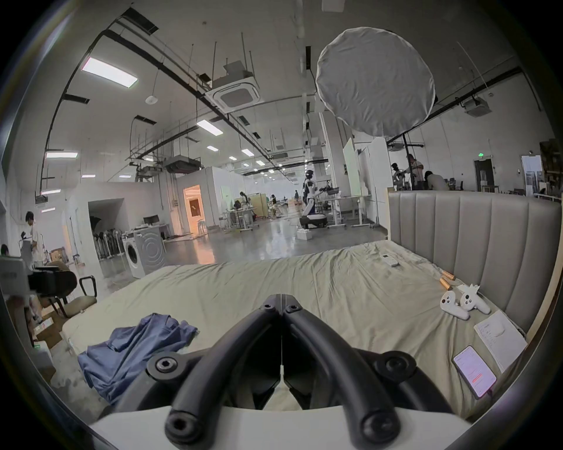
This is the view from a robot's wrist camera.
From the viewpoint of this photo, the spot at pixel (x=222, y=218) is 707.4 centimeters away.
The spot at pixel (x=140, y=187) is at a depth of 564.3 centimeters.
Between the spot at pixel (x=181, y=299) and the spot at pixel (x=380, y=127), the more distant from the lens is the spot at pixel (x=380, y=127).
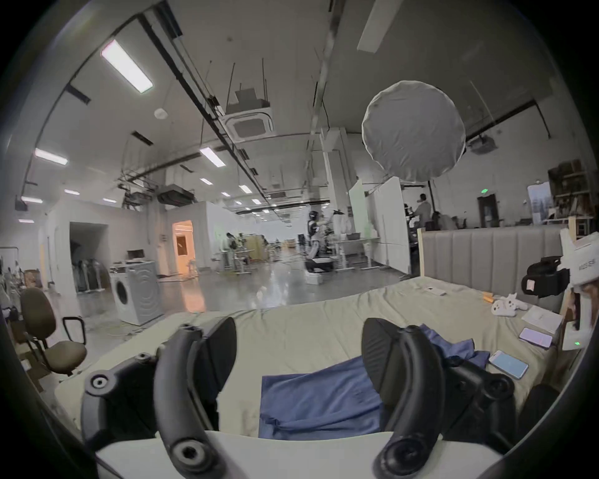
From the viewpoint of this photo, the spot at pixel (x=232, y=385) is 40.7 centimeters away.
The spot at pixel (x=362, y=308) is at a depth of 91.2 centimeters.
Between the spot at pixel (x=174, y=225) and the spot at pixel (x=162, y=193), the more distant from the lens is the spot at pixel (x=174, y=225).
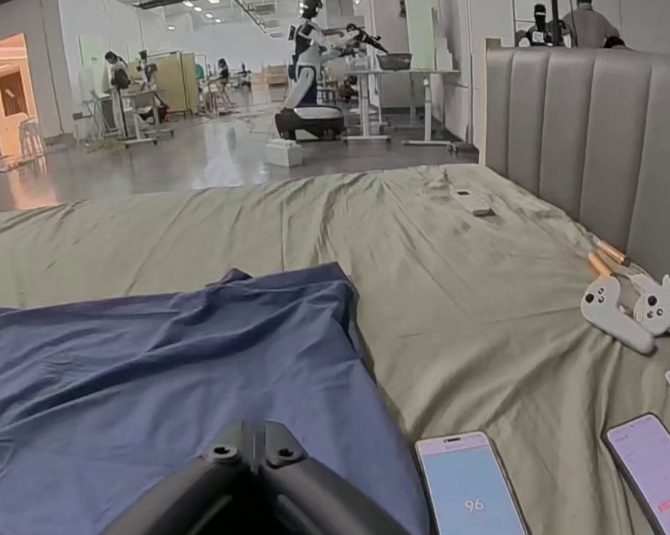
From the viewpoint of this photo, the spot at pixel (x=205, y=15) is 631.4 centimeters away.
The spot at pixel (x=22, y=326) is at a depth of 49.7 centimeters.
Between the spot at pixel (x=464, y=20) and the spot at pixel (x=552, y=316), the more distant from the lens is the spot at pixel (x=464, y=20).
